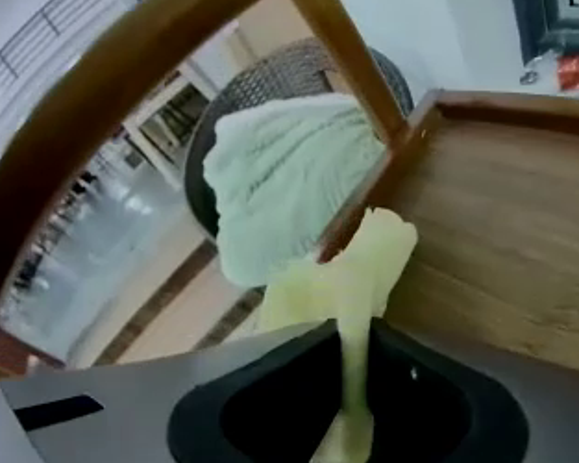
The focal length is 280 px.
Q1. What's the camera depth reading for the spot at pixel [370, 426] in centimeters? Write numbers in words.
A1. ten centimetres

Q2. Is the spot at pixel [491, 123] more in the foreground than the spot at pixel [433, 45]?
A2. yes

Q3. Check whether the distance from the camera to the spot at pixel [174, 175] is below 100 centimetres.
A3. no

